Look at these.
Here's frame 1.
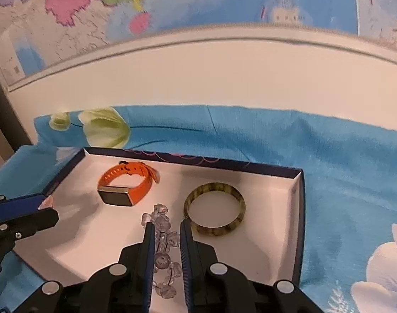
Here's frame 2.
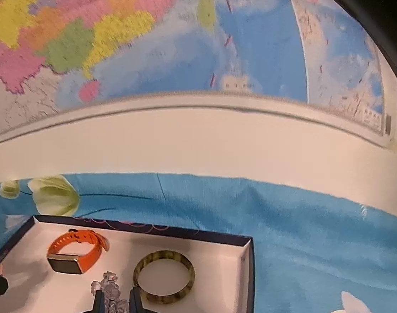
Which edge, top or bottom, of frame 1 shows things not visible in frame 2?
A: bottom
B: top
A: bottom
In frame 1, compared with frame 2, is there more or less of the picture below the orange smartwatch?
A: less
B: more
B: more
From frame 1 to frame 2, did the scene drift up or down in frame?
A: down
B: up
A: down
